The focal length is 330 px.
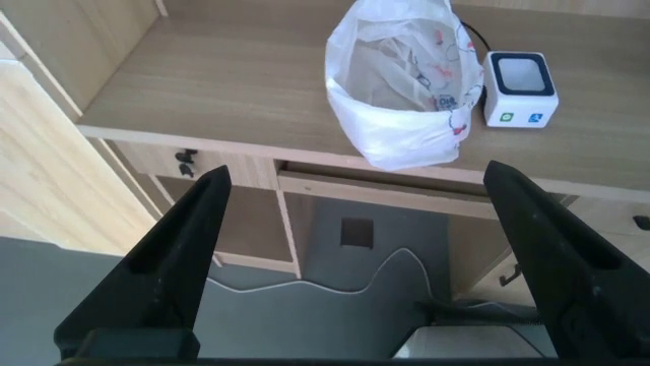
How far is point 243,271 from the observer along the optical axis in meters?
1.125

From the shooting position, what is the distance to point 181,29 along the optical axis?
2.220ft

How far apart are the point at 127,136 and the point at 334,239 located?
2.563 feet

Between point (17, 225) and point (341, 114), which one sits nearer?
point (341, 114)

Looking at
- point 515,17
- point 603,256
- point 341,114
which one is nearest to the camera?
point 603,256

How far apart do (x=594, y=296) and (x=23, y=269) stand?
1524 millimetres

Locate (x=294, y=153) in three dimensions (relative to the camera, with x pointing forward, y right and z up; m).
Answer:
(0.509, -0.044, 0.057)

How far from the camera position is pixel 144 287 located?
7.8cm

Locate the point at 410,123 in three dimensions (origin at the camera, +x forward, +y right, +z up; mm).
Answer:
(410, 106, 82)

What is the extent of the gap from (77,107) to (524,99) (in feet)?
2.274

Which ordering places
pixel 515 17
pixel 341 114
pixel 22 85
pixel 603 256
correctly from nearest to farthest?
pixel 603 256
pixel 341 114
pixel 22 85
pixel 515 17

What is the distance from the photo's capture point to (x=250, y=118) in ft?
1.770

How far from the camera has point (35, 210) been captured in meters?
0.881

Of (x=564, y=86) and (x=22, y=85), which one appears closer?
(x=22, y=85)

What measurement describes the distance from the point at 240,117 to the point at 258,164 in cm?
8.2

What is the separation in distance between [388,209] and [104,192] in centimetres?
89.4

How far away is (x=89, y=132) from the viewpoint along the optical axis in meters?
0.543

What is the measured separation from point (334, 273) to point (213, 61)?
0.753m

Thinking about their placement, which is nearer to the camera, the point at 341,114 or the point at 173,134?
the point at 341,114

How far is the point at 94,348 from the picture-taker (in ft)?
0.211

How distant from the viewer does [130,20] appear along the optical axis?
625 mm

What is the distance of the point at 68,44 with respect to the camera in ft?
1.669

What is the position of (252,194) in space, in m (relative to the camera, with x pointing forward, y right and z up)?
(1.130, -0.237, -0.013)
